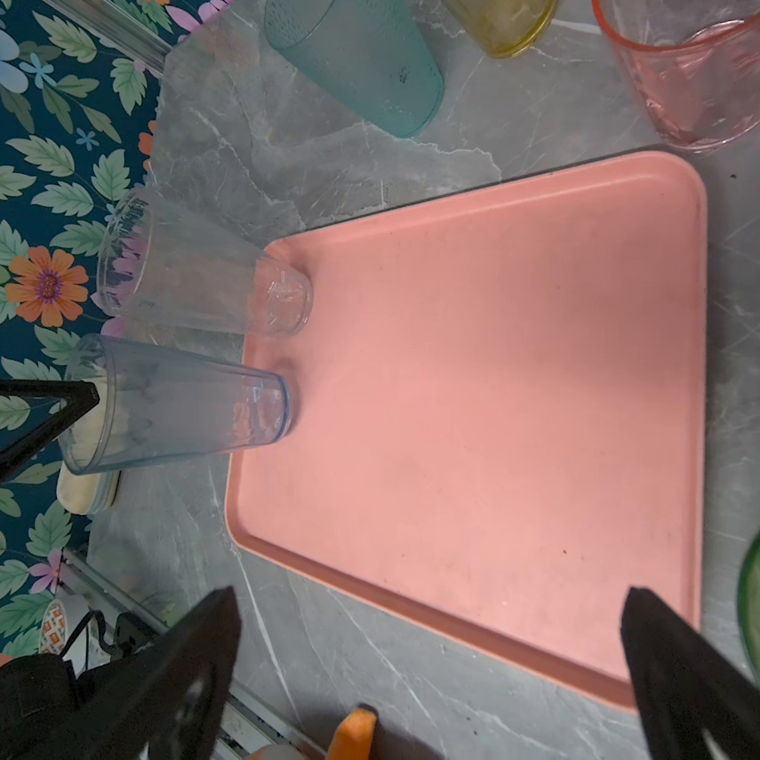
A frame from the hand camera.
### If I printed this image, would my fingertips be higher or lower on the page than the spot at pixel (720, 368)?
Lower

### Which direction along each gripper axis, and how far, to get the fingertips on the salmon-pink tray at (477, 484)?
Right 3.7 centimeters, then down 9.6 centimeters, then forward 15.3 centimeters

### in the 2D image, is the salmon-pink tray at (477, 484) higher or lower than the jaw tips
Higher

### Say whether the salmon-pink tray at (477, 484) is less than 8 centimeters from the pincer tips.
Nope

